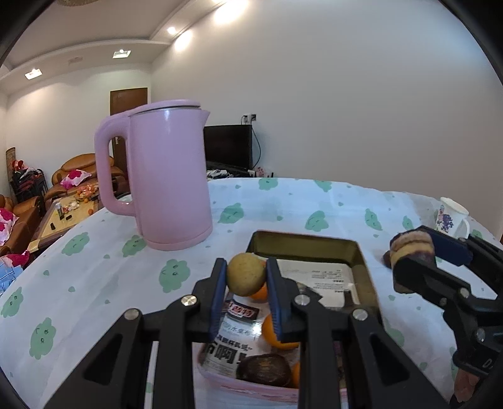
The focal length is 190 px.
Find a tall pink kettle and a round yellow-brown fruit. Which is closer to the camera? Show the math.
Tall pink kettle: at (170, 179), depth ≈ 25.6 cm
Round yellow-brown fruit: at (246, 278), depth ≈ 10.4 cm
Compare the depths: 10.4 < 25.6
Closer: round yellow-brown fruit
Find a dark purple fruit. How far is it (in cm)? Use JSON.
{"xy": [264, 370], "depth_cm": 10.6}
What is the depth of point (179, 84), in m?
2.381
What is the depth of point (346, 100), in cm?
107.7
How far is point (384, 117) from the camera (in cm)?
93.5
